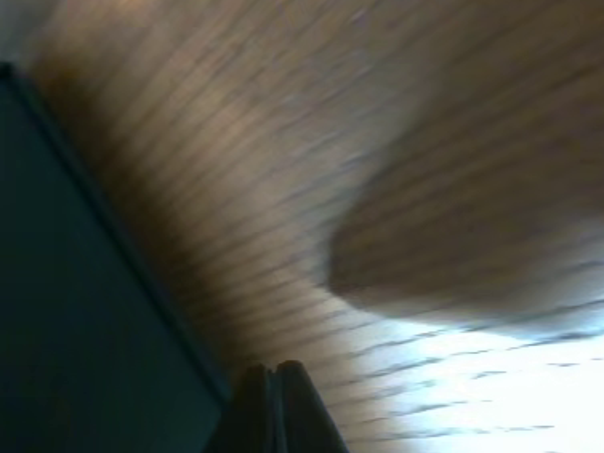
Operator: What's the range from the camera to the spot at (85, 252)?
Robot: Around 11.8 centimeters
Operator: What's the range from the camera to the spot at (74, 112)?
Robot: Around 12.7 centimeters
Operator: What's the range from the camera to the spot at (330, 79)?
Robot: Around 9.0 centimeters
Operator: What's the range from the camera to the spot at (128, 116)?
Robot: Around 11.7 centimeters
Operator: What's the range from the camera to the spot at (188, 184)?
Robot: Around 11.7 centimeters
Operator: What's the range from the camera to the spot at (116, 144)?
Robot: Around 12.3 centimeters
